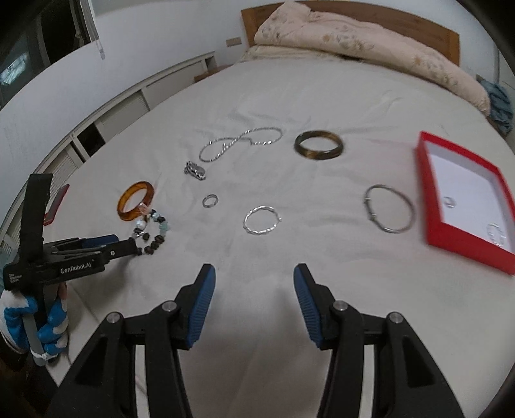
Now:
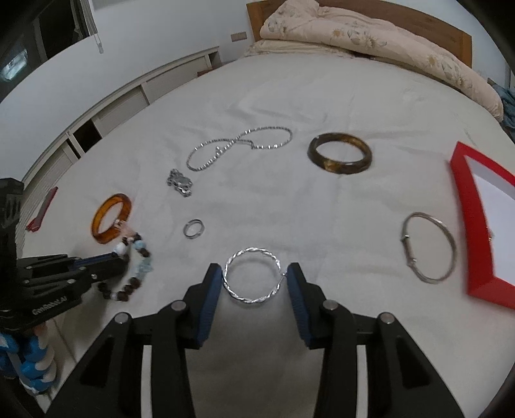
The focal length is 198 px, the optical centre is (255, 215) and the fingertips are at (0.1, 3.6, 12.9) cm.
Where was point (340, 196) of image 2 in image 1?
[316, 174]
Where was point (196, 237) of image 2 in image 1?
[212, 206]
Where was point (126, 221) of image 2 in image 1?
[151, 201]
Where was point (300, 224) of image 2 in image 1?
[286, 193]
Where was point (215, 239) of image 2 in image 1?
[227, 206]
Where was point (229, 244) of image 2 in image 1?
[238, 209]
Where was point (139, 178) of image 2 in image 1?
[158, 169]
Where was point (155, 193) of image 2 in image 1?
[175, 179]
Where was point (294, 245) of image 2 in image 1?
[282, 206]
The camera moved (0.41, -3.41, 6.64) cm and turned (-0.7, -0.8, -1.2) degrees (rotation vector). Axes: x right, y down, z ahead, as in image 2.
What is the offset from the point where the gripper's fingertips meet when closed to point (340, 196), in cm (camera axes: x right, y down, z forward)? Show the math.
In image 1: (316, 174)
Lens distortion: small
With the camera's turn undone = (316, 174) rotated by (0.7, 0.8, 1.2) degrees = (320, 173)
Parallax in y = 173 - 196 = -23 px
Pixels from centre = 173 - 215 = -42 px
Depth = (focal length × move down - pixels from centre × move ahead) / parallax = (198 × (-3.41) - (-42) × 6.64) / (-23) = (-675.18 - (-278.88)) / (-23) = -396.3 / (-23) = 17.2 cm
Right of the camera ≈ 7.9 cm
Down from the camera ≈ -1.8 cm
From the fingertips = (right, down, depth) - fingertips = (7.9, -1.8, 17.2) - (0.1, 3.6, 12.9) = (7.8, -5.4, 4.3) cm
If I closed now, would that point be between the fingertips? no
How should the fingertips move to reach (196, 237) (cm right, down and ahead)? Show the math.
In image 1: (212, 206)
Lens distortion: small
With the camera's turn undone = (212, 206) rotated by (0.7, 0.8, 1.2) degrees = (215, 203)
Parallax in y = 203 - 237 = -34 px
Pixels from centre = 203 - 215 = -12 px
Depth = (focal length × move down - pixels from centre × move ahead) / parallax = (198 × (-3.41) - (-12) × 6.64) / (-34) = (-675.18 - (-79.68)) / (-34) = -595.5 / (-34) = 17.5 cm
Right of the camera ≈ -5.4 cm
Down from the camera ≈ 2.0 cm
From the fingertips = (right, down, depth) - fingertips = (-5.4, 2.0, 17.5) - (0.1, 3.6, 12.9) = (-5.5, -1.6, 4.6) cm
If I closed now, would that point be between the fingertips? no
